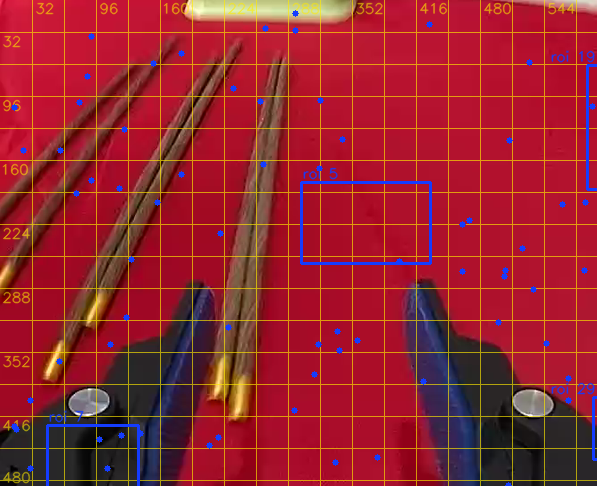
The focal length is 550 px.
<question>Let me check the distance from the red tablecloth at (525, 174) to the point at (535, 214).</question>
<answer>3.0 centimeters</answer>
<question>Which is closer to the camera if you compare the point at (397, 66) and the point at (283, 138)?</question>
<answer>The point at (283, 138)</answer>
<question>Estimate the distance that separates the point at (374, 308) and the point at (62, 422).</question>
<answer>15.8 centimeters</answer>
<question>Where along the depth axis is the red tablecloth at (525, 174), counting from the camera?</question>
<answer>27.2 centimeters</answer>
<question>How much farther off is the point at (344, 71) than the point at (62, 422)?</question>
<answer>27.5 centimeters</answer>
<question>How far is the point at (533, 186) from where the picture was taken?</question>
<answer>26.6 centimeters</answer>
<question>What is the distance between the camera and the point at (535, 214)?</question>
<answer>25.2 centimeters</answer>
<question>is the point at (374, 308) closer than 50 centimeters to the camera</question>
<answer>Yes</answer>
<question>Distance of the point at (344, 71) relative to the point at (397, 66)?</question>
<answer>3.7 centimeters</answer>
